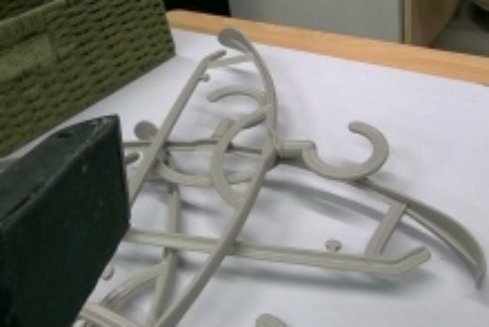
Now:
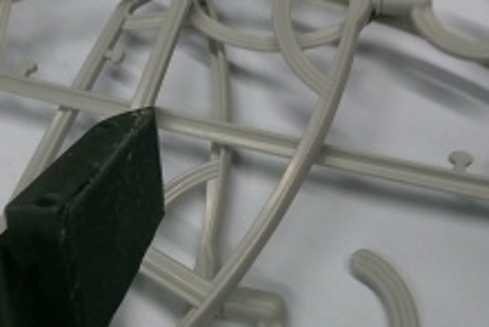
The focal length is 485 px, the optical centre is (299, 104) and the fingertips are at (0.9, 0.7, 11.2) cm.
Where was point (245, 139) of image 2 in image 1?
[187, 242]
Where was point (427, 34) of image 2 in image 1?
[313, 167]
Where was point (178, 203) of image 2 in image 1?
[135, 295]
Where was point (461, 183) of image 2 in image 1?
[331, 259]
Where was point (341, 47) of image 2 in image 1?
[253, 178]
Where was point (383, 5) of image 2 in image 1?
[283, 150]
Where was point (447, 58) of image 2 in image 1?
[330, 184]
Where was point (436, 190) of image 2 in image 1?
[316, 266]
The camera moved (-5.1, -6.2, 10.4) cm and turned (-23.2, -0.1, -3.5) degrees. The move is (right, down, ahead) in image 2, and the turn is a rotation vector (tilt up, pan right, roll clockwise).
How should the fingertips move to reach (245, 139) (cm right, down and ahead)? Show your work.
Same point in image 1: (187, 242)
Lens distortion: small
Corrected for the turn = (187, 242) rotated by (23.2, 0.1, 3.5) degrees = (189, 35)
Shift in y = 35 - 139 = -104 px
Pixels from centre = 35 - 104 = -69 px
Depth = (focal length · move down - pixels from centre · move ahead) / shift = (485 · (-6.2) - (-69) · 10.4) / (-104) = (-3007 - (-717.6)) / (-104) = -2289.4 / (-104) = 22.0 cm
Right of the camera = (x - centre x) · depth / focal length = (245 - 299) · 22.0 / 485 = -2.4 cm
Down from the camera = (y - centre y) · depth / focal length = (139 - 104) · 22.0 / 485 = 1.6 cm
From the fingertips = (right, down, depth) - fingertips = (-2.4, 1.6, 22.0) - (0.9, 0.7, 11.2) = (-3.3, 0.9, 10.8) cm
Would closing now pinch that exact spot? no
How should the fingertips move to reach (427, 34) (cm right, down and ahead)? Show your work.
Same point in image 1: (313, 167)
Lens distortion: small
Corrected for the turn = (313, 167) rotated by (23.2, 0.1, 3.5) degrees = (317, -32)
Shift in x = 317 - 427 = -110 px
Pixels from centre = 317 - 299 = 18 px
Depth = (focal length · move right - pixels from centre · move ahead) / shift = (485 · (-5.1) - 18 · 10.4) / (-110) = (-2473.5 - 187.2) / (-110) = -2660.7 / (-110) = 24.2 cm
Right of the camera = (x - centre x) · depth / focal length = (427 - 299) · 24.2 / 485 = 6.4 cm
Down from the camera = (y - centre y) · depth / focal length = (34 - 104) · 24.2 / 485 = -3.5 cm
From the fingertips = (right, down, depth) - fingertips = (6.4, -3.5, 24.2) - (0.9, 0.7, 11.2) = (5.5, -4.2, 13.0) cm
Would closing now pinch that exact spot? no
